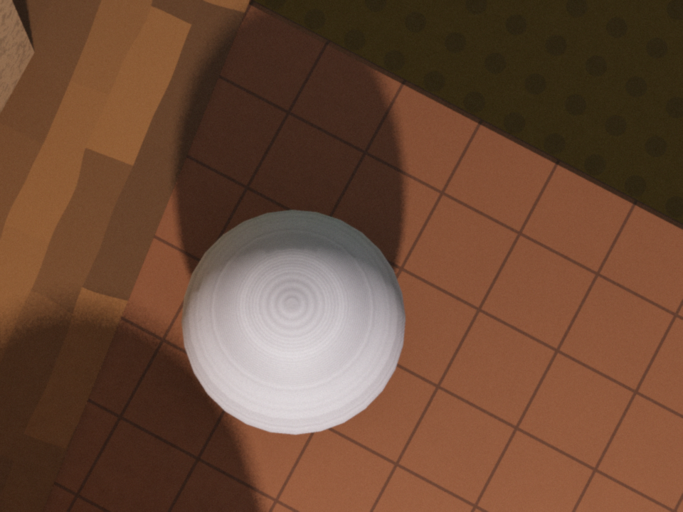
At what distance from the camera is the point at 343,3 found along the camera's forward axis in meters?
1.677

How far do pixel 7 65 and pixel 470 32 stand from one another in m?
0.959

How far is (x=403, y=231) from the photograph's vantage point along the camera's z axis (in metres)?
0.747

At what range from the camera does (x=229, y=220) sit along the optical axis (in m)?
0.747

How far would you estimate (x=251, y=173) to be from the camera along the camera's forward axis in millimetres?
750

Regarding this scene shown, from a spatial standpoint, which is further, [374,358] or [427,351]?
[427,351]

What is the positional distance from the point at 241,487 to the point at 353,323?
0.069m

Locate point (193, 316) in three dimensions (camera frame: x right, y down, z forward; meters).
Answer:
(-0.037, 0.015, 0.700)

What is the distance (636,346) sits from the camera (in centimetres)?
74.1

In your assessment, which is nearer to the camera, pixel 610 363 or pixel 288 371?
pixel 288 371

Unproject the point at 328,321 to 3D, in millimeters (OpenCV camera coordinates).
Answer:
(-3, 16, 687)

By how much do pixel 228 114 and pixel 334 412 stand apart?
0.097 m

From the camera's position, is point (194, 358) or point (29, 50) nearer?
point (194, 358)

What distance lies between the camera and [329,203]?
74.8cm

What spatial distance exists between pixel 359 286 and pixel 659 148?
0.989 m

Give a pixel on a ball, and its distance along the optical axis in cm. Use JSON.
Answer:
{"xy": [293, 321], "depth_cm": 68.5}

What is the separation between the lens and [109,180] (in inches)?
29.48

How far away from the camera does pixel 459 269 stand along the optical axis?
0.745 metres
